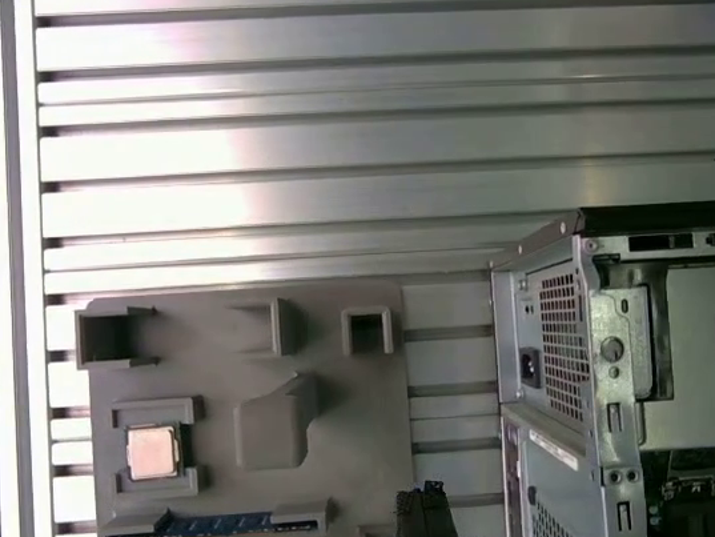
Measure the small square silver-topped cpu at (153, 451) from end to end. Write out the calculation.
Physical span: about 3.3 cm
Endpoints: (126, 454), (177, 450)
Span in the image = sqrt((177 - 126)^2 + (454 - 450)^2) = 51 px
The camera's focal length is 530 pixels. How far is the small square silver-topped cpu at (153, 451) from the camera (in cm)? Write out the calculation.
Distance from the camera = focal length * physical span / span in the image = 530 * 3.3 / 51 = 34.3 cm
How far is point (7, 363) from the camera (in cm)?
36.5
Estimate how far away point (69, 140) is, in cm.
37.2
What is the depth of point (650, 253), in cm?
21.1
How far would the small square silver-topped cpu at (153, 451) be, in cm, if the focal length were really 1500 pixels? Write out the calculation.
Distance from the camera = focal length * physical span / span in the image = 1500 * 3.3 / 51 = 97.1 cm
